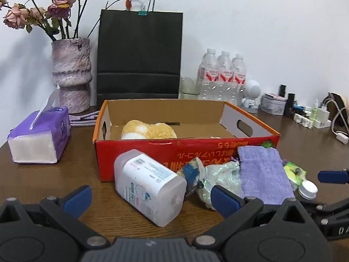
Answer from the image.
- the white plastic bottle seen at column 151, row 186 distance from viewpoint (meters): 0.189
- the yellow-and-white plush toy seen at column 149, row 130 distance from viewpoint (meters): 0.330
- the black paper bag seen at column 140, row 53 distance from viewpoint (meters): 0.512
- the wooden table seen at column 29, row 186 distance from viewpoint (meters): 0.250
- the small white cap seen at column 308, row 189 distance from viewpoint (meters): 0.235
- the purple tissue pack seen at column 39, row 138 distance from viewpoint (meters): 0.281
